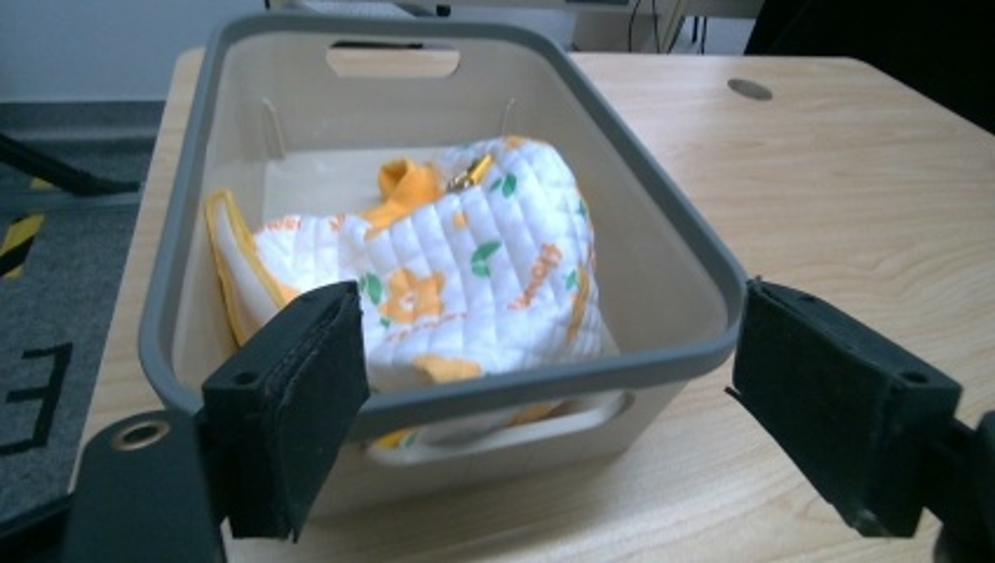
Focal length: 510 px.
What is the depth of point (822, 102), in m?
0.548
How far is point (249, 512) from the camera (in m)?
0.067
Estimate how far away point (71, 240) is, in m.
1.042
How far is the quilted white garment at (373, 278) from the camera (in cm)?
19.3
